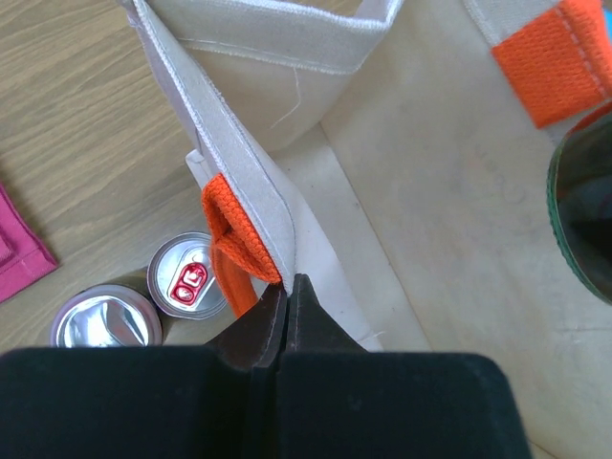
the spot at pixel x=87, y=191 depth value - 33.2 cm.
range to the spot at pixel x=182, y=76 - 10.3 cm.
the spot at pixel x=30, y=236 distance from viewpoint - 30.5 cm.
